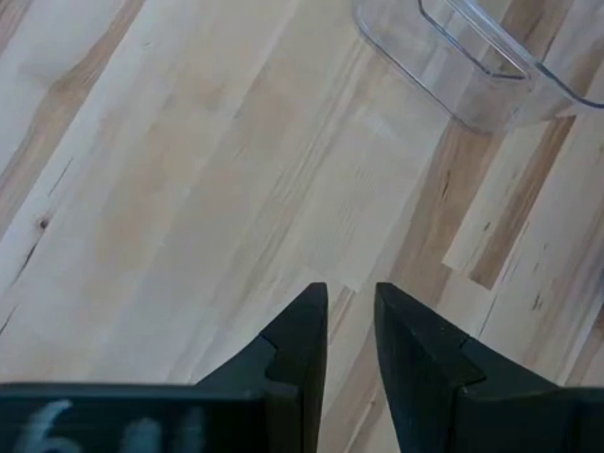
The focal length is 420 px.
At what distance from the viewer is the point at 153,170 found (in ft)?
0.919

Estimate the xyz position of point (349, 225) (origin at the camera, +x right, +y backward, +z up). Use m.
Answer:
(0.034, -0.293, 0.001)

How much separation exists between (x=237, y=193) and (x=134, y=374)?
0.454 ft

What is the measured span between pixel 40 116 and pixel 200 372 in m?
0.198

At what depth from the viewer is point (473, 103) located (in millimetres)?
305

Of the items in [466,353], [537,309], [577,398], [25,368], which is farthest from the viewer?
[537,309]

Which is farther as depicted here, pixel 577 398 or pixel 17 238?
pixel 17 238

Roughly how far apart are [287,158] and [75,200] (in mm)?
142

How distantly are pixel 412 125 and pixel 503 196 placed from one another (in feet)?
0.288

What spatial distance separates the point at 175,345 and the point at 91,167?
13.0 centimetres

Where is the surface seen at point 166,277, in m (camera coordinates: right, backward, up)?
(-0.090, -0.280, -0.034)

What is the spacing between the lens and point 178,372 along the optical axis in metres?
0.279

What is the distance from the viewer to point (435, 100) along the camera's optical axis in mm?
302

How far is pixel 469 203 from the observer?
0.994 feet

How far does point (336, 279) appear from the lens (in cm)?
29.2

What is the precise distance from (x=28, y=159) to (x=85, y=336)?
0.120m

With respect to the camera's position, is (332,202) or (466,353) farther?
(332,202)

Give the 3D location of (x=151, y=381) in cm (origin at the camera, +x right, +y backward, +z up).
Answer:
(-10.0, -27.8, -10.3)

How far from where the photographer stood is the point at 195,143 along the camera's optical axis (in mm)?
284

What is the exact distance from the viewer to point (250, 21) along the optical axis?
0.949 ft

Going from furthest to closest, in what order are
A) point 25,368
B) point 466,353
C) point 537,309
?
point 537,309 → point 25,368 → point 466,353

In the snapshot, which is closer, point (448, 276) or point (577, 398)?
point (577, 398)

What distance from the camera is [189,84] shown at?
284 millimetres
